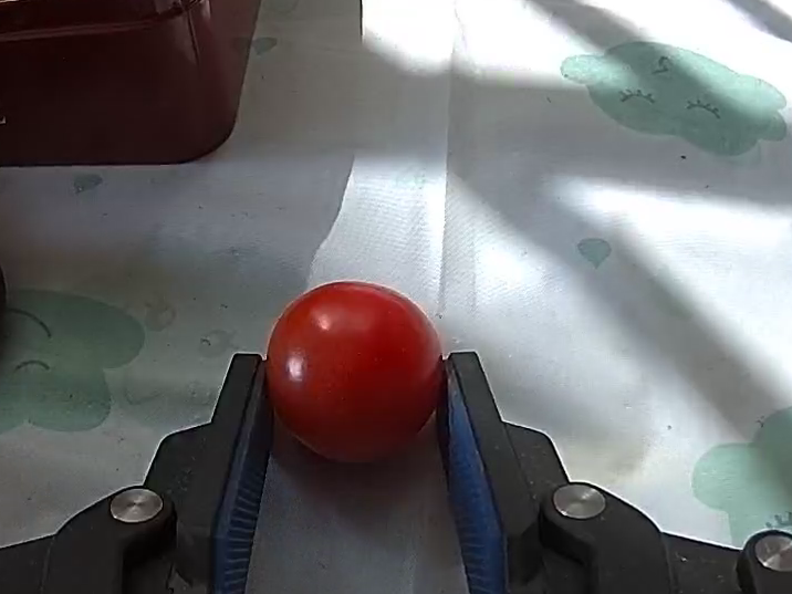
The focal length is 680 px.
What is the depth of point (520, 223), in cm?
15.3
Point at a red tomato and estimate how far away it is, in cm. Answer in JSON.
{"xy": [352, 367], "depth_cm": 10.3}
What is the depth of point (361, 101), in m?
0.180
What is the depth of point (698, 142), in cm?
16.9
